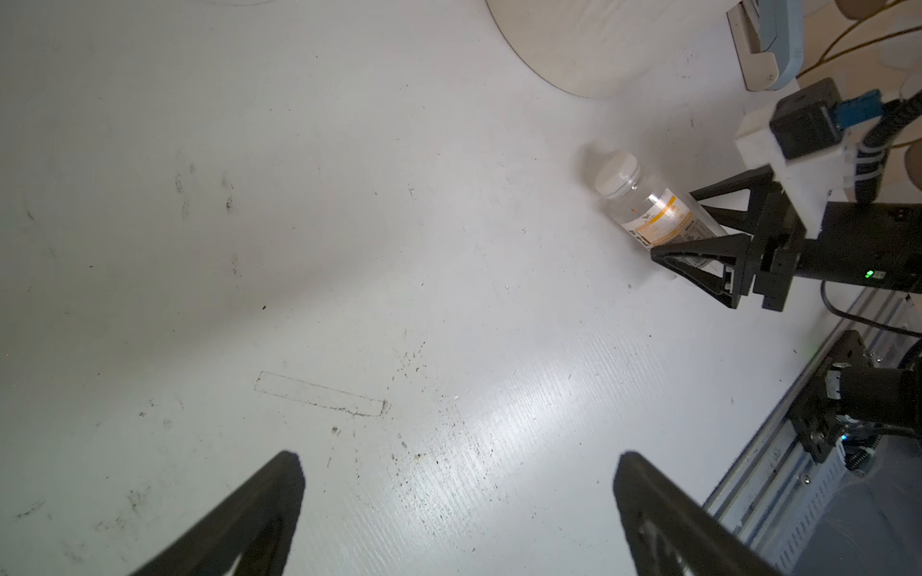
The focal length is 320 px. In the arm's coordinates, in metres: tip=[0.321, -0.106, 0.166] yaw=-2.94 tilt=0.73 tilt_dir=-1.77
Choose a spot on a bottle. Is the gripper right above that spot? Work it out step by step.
Bottle: pixel (661, 217)
Going straight down, the gripper lands at: (387, 404)
Offset right in the picture ≈ 0.232 m
Offset up in the picture ≈ 0.147 m
Picture right, in the arm's axes = (cos(yaw), sin(yaw)) = (cos(-2.94), sin(-2.94)) = (-0.980, -0.200)
Picture up, in the arm's axes = (-sin(yaw), cos(yaw)) = (0.200, -0.980)
Move = offset right × picture right + offset up × picture up = 0.232 × (-0.980, -0.200) + 0.147 × (0.200, -0.980) = (-0.198, -0.190) m
Target = tip + move = (0.321, -0.106) + (-0.198, -0.190) = (0.123, -0.296) m
Length of the move = √((-0.198)² + (-0.190)²) = 0.274 m
Lined up (within 0.02 m)? 0.274 ≥ 0.02, so no
